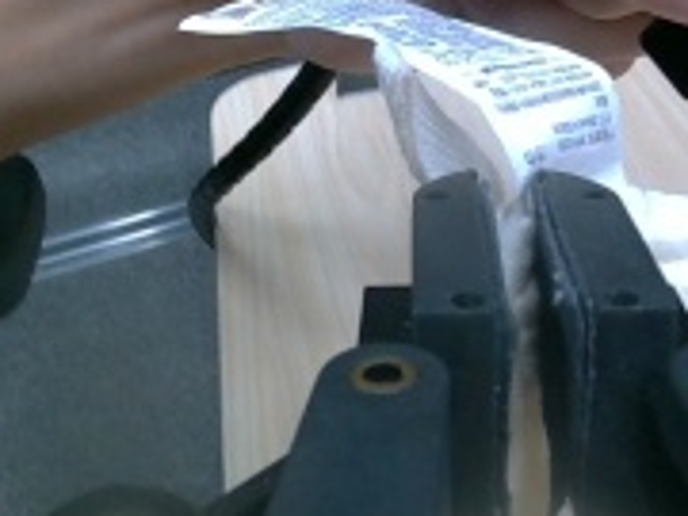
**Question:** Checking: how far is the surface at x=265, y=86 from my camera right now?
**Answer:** Somewhere near 42.4 cm.

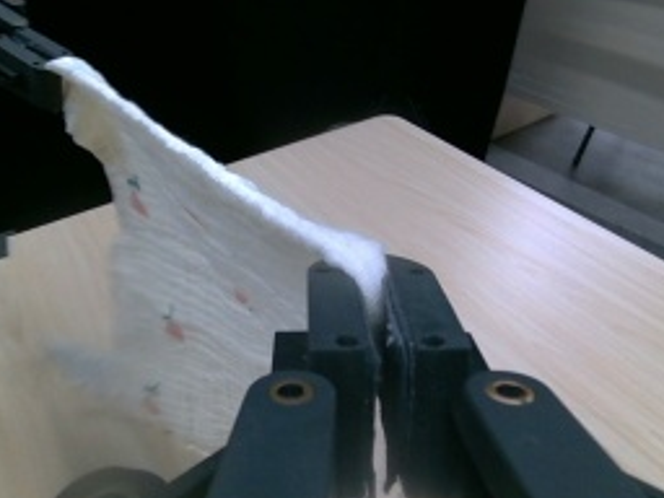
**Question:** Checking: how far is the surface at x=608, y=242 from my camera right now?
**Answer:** Somewhere near 56.4 cm.

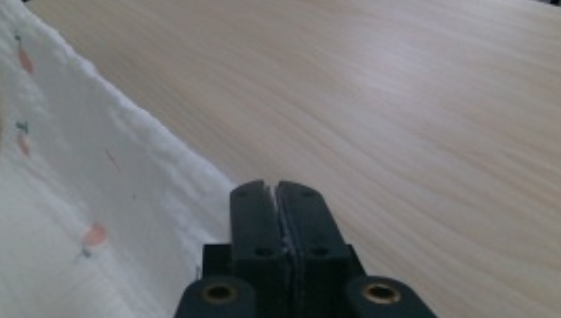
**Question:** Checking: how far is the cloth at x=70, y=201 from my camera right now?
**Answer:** Somewhere near 27.7 cm.

